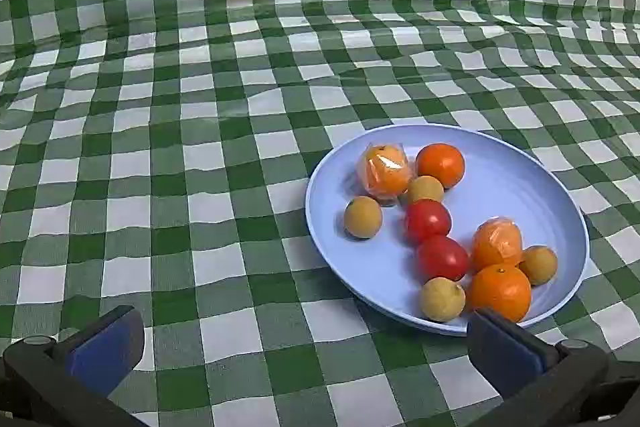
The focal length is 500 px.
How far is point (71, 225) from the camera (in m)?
0.33
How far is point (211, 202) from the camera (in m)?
0.37
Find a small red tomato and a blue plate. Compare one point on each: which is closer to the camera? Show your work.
Small red tomato: pixel (439, 256), depth: about 30.0 cm
Blue plate: pixel (506, 180), depth: about 38.2 cm
Compare the depths: 30.0 < 38.2
Closer: small red tomato
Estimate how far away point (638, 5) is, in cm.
69.3
